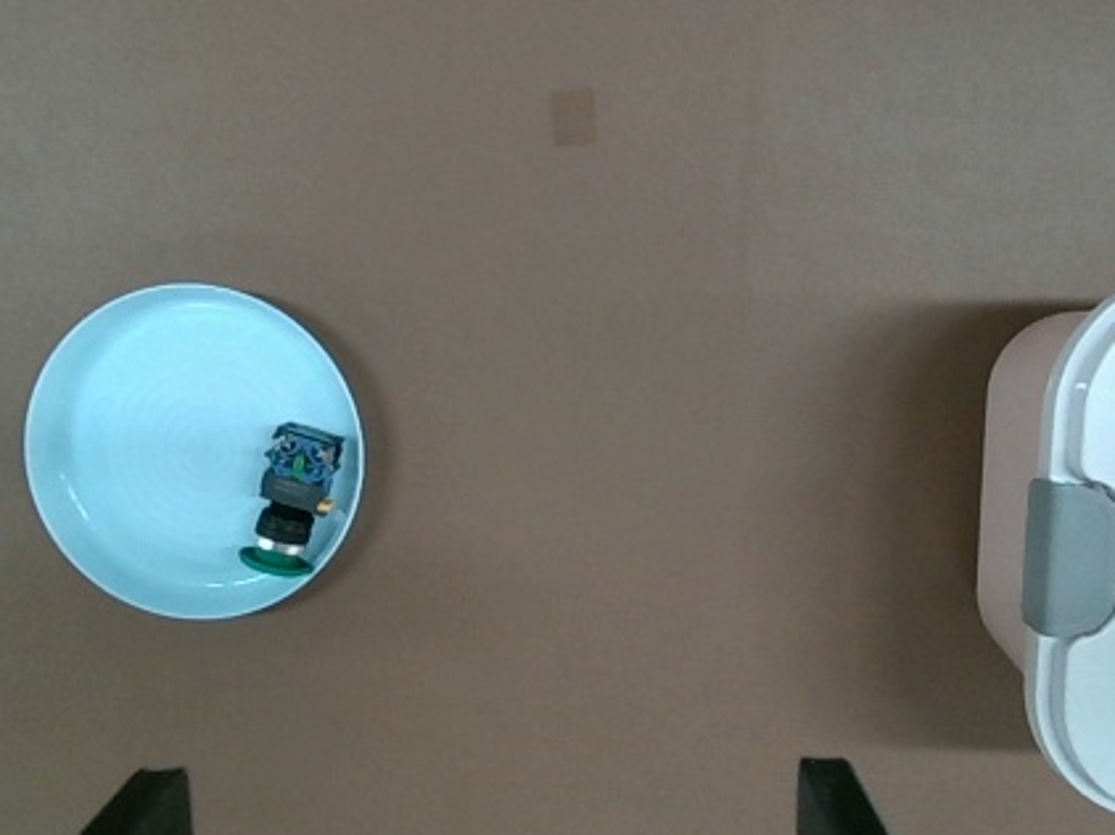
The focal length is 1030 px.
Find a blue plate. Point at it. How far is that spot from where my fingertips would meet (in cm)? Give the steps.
Where the fingertips would meet: pixel (501, 781), depth ≈ 16.4 cm
Blue plate: pixel (162, 397), depth ≈ 56.5 cm
Ahead = object depth - fingertip depth = 56.5 - 16.4 = 40.1 cm
Right of the fingertips ≈ -21.3 cm
Down from the fingertips ≈ -6.1 cm
Straight-line distance = √(ahead² + right² + down²) = √(40.1² + (-21.3)² + (-6.1)²) = 45.8 cm
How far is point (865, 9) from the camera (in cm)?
54.3
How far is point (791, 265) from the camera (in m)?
0.56
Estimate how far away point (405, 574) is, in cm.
58.0
